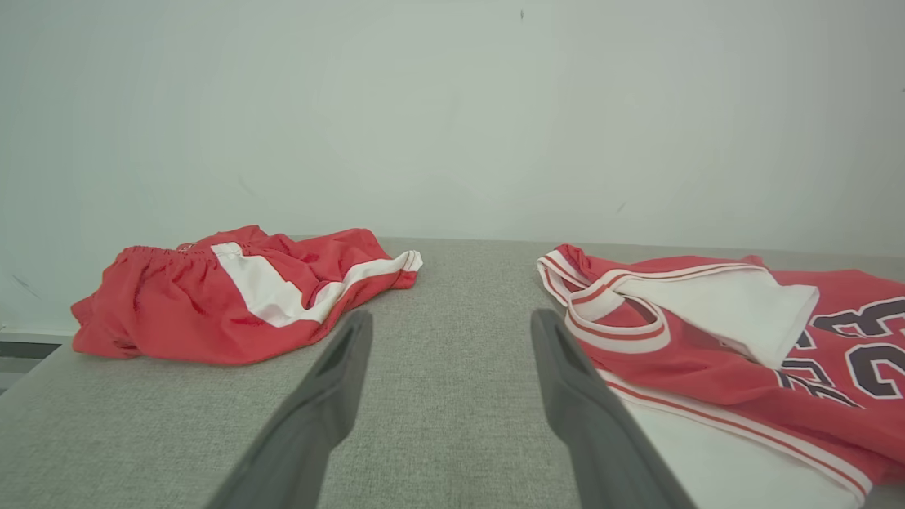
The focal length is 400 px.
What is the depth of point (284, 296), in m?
0.29
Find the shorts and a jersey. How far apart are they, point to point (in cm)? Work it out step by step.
Shorts: at (193, 303), depth ~ 28.3 cm
Jersey: at (740, 384), depth ~ 22.0 cm
Difference in the image plane ~ 35.1 cm
Depth difference = 28.3 - 22.0 = 6.3 cm
Straight-line distance = sqrt(difference in the image plane**2 + depth difference**2) = sqrt(35.1**2 + 6.3**2) = 35.7 cm
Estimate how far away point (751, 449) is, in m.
0.20
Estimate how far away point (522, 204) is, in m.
0.59
